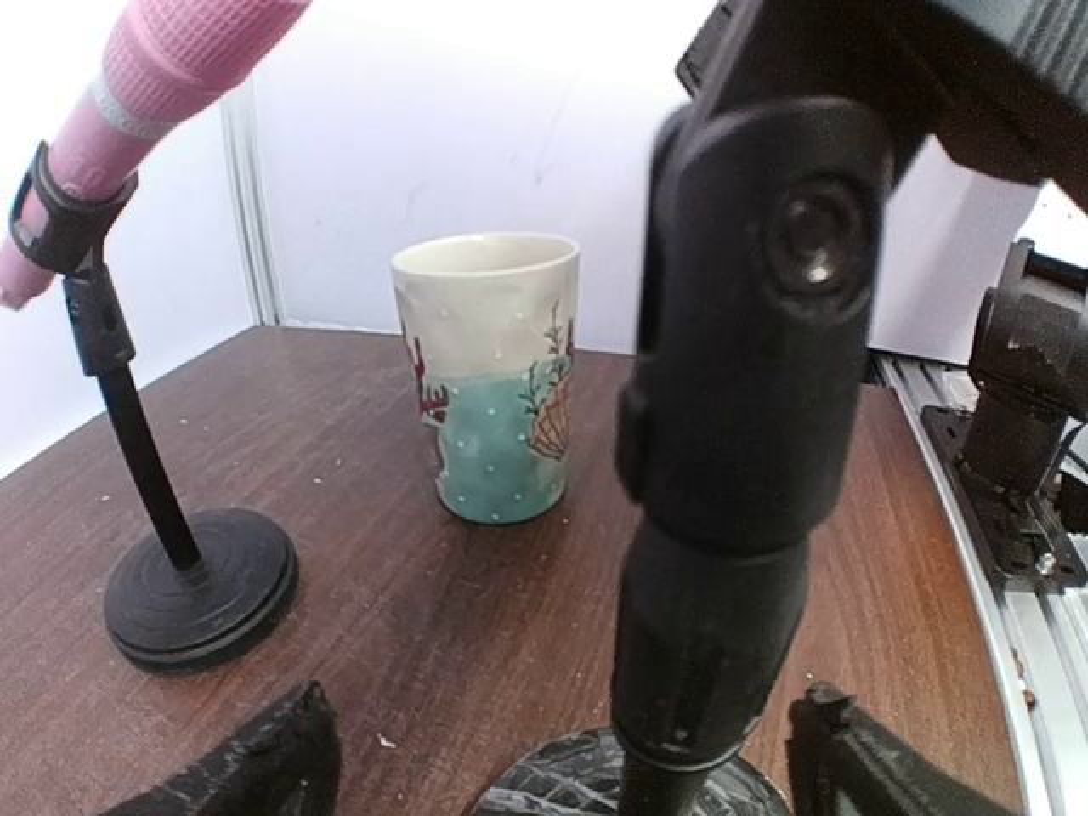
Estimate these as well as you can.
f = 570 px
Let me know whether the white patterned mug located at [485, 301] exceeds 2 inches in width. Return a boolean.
true
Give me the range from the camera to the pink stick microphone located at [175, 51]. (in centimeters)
It's about 9.9 centimeters away.
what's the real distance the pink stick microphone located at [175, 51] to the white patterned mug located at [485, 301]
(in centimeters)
About 15.5 centimeters.
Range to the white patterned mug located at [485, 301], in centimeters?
That's 23.4 centimeters.
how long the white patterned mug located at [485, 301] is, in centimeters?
Maybe 15.9 centimeters.
